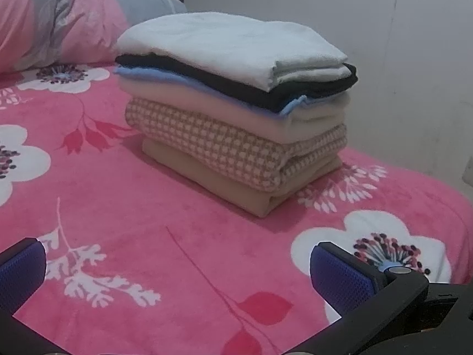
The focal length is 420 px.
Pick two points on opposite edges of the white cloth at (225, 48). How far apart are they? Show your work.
Physical size ≈ 32.4 cm
Edges: (121, 35), (344, 65)
Size in the image = √((344 − 121)² + (65 − 35)²) = 225 px
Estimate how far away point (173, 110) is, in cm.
57.5
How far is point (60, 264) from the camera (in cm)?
41.2
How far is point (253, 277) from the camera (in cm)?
41.6
